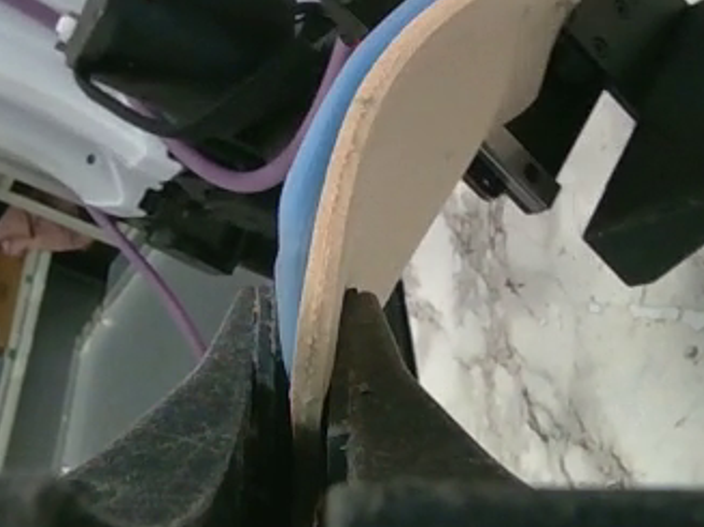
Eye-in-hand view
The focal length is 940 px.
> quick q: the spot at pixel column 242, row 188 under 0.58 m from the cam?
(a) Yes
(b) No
a
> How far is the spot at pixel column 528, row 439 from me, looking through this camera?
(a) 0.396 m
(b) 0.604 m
a
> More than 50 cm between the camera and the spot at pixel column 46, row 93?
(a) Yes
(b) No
b
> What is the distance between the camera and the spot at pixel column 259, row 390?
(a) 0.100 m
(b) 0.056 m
a
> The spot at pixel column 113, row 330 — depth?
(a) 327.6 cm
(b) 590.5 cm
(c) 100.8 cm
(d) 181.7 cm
c
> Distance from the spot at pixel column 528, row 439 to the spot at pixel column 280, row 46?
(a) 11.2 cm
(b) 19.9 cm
b
